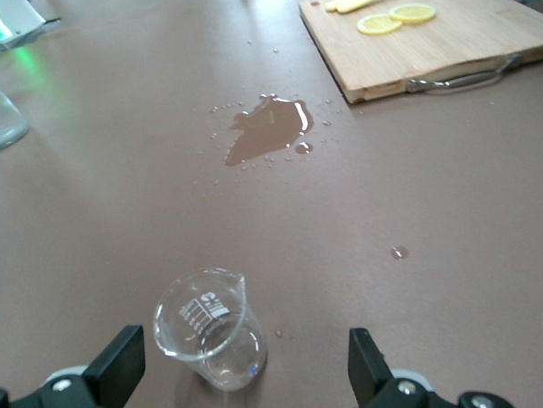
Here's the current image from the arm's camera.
further back: the spot at pixel x=411, y=257 or the spot at pixel x=184, y=33: The spot at pixel x=184, y=33.
farther of the spot at pixel x=137, y=77 and the spot at pixel x=519, y=267: The spot at pixel x=137, y=77.
the spot at pixel x=390, y=118 depth value: 13.8 inches.
the spot at pixel x=481, y=298 distance from viewpoint: 8.2 inches.
the spot at pixel x=218, y=365 observed depth: 7.1 inches.
the spot at pixel x=184, y=33 to the spot at pixel x=390, y=118 dist: 19.4 inches.
Euclidean the spot at pixel x=519, y=267–the spot at pixel x=481, y=298: 1.4 inches.
